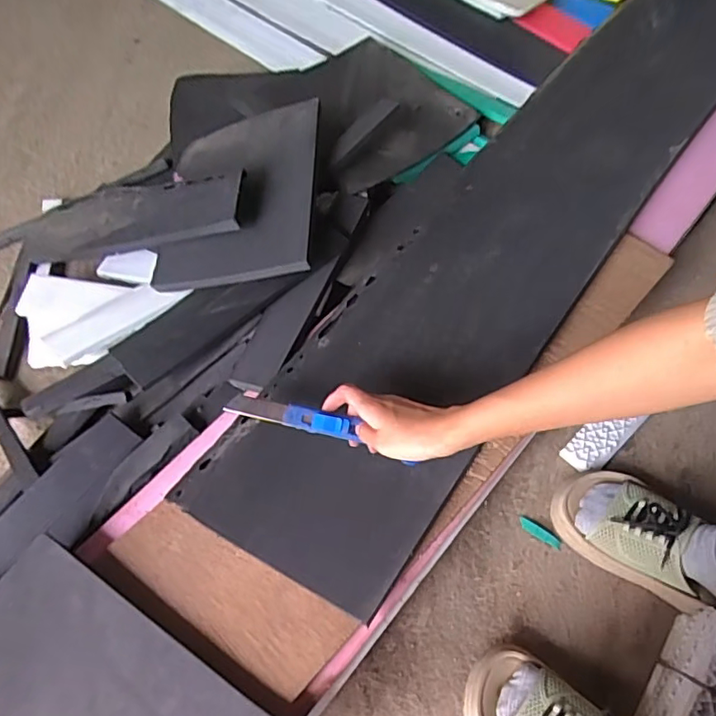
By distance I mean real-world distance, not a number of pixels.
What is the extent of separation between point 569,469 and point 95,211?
644mm

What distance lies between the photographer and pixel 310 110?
2.387ft

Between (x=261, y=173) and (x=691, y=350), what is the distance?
512mm

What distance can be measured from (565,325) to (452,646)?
0.373 metres

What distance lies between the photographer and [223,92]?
847 mm

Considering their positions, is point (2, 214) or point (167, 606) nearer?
point (167, 606)

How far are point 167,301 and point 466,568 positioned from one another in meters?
0.447

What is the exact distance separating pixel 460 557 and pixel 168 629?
29.1 centimetres

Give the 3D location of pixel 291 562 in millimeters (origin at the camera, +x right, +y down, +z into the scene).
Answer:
(-59, 188, 484)

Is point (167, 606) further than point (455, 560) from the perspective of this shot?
No

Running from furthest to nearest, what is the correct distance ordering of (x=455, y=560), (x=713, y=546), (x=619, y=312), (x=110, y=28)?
(x=110, y=28)
(x=619, y=312)
(x=455, y=560)
(x=713, y=546)

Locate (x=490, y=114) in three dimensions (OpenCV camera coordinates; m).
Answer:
(0.205, -0.350, 0.878)

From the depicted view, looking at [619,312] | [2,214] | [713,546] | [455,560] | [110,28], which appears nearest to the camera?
[713,546]

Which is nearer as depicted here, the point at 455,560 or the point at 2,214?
the point at 455,560

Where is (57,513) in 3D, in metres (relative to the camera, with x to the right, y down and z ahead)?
(-0.291, 0.158, 0.557)

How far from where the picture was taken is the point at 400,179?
2.609 feet

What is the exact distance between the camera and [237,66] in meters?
0.969

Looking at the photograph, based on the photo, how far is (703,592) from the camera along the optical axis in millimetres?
487

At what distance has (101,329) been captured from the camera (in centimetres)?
65.8

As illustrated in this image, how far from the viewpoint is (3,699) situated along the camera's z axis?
17.41 inches

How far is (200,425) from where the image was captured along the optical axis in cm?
59.8

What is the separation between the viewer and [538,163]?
775 millimetres

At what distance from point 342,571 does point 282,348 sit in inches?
10.87
